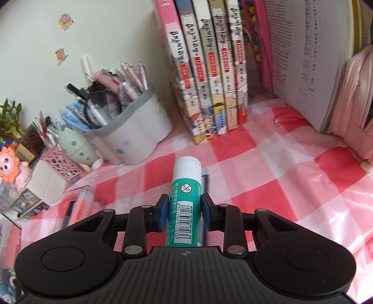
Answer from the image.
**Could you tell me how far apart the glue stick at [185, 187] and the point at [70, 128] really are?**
Just about 280 millimeters.

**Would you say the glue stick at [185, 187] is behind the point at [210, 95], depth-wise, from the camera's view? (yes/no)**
no

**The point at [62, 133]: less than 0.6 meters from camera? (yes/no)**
yes

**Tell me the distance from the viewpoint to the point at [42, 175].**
Maybe 303 millimeters.

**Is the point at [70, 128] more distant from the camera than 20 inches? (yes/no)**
no

